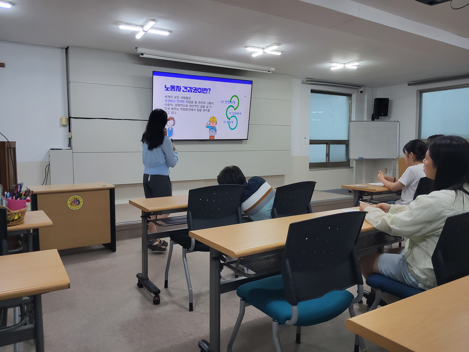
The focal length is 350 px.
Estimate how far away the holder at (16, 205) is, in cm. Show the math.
Endpoints: (6, 200), (30, 201)
Actual size: about 15.0 cm
Apparent size = sqrt((30 - 6)^2 + (201 - 200)^2) = 24 px
Distance = focal length * actual size / apparent size = 350 * 15.0 / 24 = 218.8 cm
